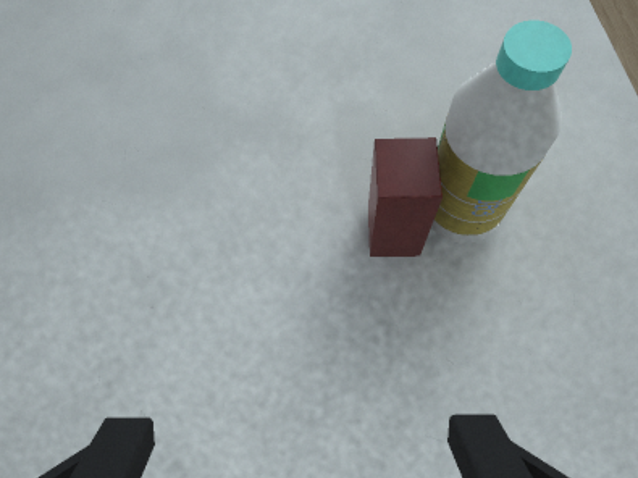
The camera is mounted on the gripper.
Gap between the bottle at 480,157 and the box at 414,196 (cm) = 0.4
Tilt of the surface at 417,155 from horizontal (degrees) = 0
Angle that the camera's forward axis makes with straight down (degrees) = 22
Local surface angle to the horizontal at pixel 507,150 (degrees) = 65
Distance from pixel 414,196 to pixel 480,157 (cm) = 4.0
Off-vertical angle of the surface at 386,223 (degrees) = 0
